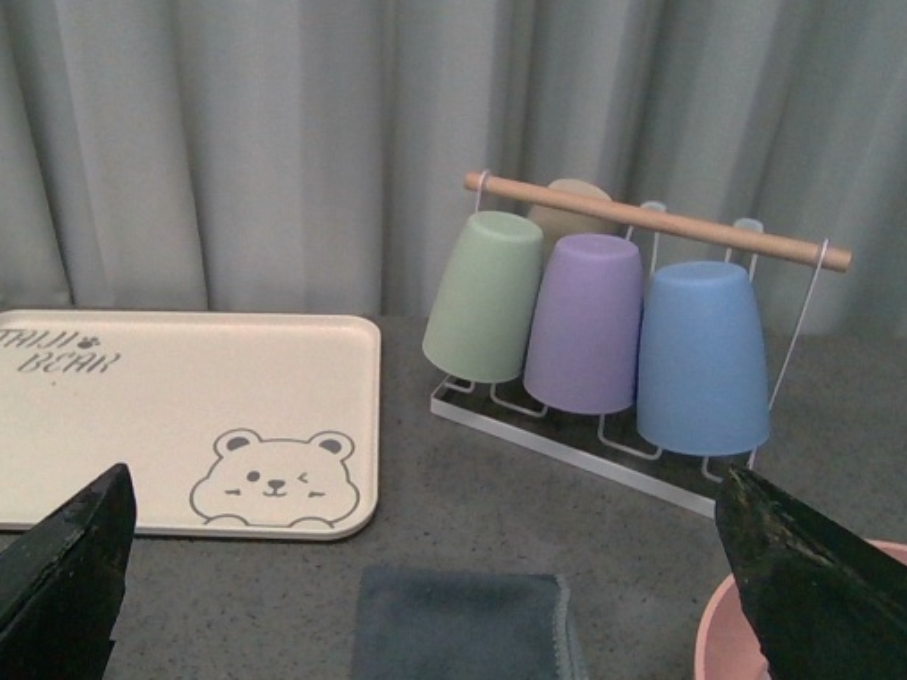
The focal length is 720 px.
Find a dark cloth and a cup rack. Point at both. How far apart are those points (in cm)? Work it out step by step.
Dark cloth: pixel (471, 666), depth ≈ 37.1 cm
Cup rack: pixel (639, 213), depth ≈ 48.6 cm
Gap across the image ≈ 28.8 cm
Depth gap = 48.6 − 37.1 = 11.5 cm
Total distance = √(gap across the image² + depth gap²) = √(28.8² + 11.5²) = 31.0 cm
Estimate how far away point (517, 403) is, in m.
0.570
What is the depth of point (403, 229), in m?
0.694
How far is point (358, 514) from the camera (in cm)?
47.4
